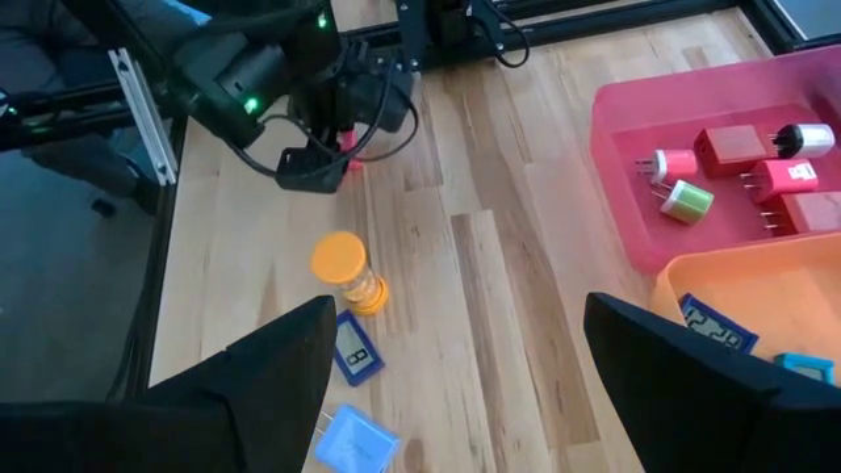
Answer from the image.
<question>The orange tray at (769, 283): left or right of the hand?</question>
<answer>Right</answer>
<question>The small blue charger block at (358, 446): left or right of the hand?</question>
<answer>Left</answer>
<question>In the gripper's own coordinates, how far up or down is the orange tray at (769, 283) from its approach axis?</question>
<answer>Down: 11.7 centimetres</answer>
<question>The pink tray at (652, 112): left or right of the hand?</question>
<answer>Right</answer>
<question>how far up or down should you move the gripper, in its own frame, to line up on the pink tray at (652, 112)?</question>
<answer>Up: 2.2 centimetres</answer>
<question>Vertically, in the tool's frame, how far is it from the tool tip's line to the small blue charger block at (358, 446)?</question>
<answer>Down: 22.0 centimetres</answer>
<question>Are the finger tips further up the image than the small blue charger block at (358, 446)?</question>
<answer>Yes</answer>
